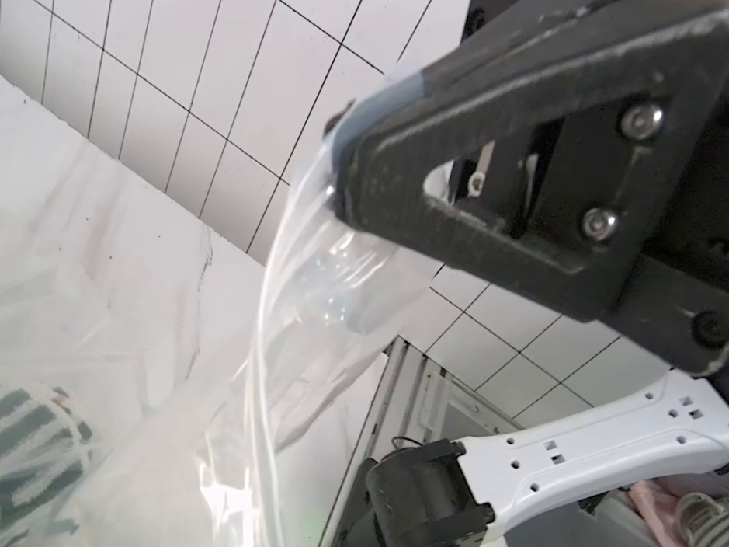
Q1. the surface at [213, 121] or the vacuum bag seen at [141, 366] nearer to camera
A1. the vacuum bag seen at [141, 366]

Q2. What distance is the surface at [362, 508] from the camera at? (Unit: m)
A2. 0.492 m

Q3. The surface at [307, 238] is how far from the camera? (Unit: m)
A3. 0.105 m

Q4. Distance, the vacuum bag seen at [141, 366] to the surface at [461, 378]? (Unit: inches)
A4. 16.5 in

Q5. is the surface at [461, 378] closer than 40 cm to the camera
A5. no

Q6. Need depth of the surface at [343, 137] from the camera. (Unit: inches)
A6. 3.9 in

